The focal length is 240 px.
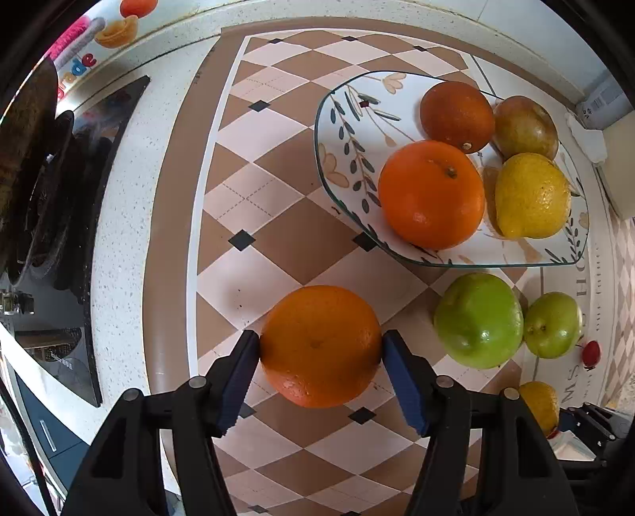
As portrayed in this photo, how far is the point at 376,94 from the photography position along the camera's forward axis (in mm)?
148

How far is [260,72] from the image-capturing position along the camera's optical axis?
0.172 meters

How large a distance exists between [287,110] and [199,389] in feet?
0.645

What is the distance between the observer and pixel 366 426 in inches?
5.59

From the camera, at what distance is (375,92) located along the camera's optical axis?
0.147 m

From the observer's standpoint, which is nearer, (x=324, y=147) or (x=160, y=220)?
(x=324, y=147)

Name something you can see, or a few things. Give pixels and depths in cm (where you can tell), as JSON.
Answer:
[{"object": "white counter", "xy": [127, 238], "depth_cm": 16.0}, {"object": "brownish fruit", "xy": [526, 127]}, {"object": "pan", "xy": [44, 179]}, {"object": "yellow lemon", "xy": [532, 197]}, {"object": "floral glass plate", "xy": [349, 131]}]

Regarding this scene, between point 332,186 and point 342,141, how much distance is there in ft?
0.137

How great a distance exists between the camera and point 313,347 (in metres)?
0.099

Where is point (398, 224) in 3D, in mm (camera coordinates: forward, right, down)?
(117, 40, -23)

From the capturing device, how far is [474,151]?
127mm

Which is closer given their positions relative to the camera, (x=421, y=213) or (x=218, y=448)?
(x=421, y=213)

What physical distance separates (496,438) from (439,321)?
0.265 ft

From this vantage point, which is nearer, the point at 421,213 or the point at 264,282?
the point at 421,213

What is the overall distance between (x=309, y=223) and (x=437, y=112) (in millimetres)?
114

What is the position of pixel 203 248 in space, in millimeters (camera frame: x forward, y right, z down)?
(157, -82, -15)

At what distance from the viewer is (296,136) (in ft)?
0.535

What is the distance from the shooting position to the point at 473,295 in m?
0.108
